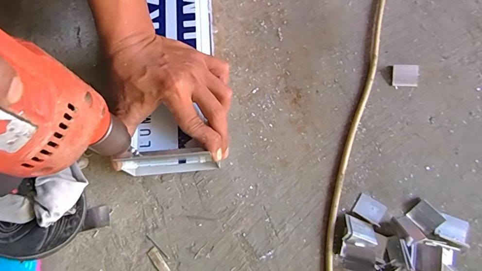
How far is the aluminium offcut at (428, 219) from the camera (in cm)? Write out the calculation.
Opposite edges: (414, 205), (436, 228)
Actual size: about 3.4 cm
Size in pixels = sqrt((436 - 414)^2 + (228 - 205)^2) = 32 px
Focal length: about 330 px
Depth = focal length * actual size / size in pixels = 330 * 3.4 / 32 = 35.1 cm
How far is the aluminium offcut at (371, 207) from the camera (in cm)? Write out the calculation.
Opposite edges: (356, 200), (383, 217)
Actual size: about 3.5 cm
Size in pixels = sqrt((383 - 356)^2 + (217 - 200)^2) = 32 px
Depth = focal length * actual size / size in pixels = 330 * 3.5 / 32 = 36.1 cm
